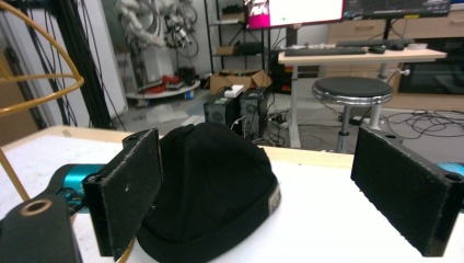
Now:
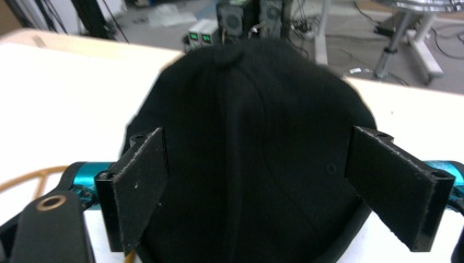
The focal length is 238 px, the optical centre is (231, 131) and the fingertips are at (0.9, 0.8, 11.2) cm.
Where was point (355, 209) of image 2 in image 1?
[253, 203]
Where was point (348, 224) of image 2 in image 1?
[249, 208]
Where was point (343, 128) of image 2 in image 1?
[248, 162]
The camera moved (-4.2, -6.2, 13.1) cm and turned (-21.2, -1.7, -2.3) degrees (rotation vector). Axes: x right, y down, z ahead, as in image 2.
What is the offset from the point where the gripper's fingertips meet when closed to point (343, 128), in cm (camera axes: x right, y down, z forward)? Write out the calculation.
Same point in image 1: (248, 162)
Lens distortion: small
Corrected for the turn = (248, 162) rotated by (21.2, 1.7, 2.3) degrees = (256, 73)
Disparity in x = 256 − 343 = -87 px
Pixels from centre = 256 − 231 = 25 px
Depth = (focal length × move right − pixels from centre × move ahead) / disparity = (238 × (-4.2) − 25 × 13.1) / (-87) = (-999.6 − 327.5) / (-87) = -1327.1 / (-87) = 15.3 cm
Right of the camera = (x − centre x) × depth / focal length = (343 − 231) × 15.3 / 238 = 7.2 cm
Down from the camera = (y − centre y) × depth / focal length = (128 − 131) × 15.3 / 238 = -0.2 cm
From the fingertips = (right, down, depth) − fingertips = (7.2, -0.2, 15.3) − (0.9, 0.8, 11.2) = (6.3, -1.0, 4.1) cm
Would closing now pinch that exact spot? no
